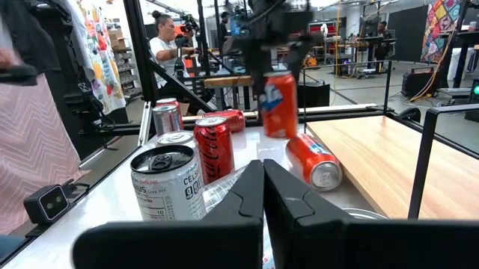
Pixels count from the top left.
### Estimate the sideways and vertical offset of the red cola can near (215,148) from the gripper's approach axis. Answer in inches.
The gripper should go 2.0 in left and 4.2 in down.

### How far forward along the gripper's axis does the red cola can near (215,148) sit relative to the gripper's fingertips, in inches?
Looks like 10.8 in.

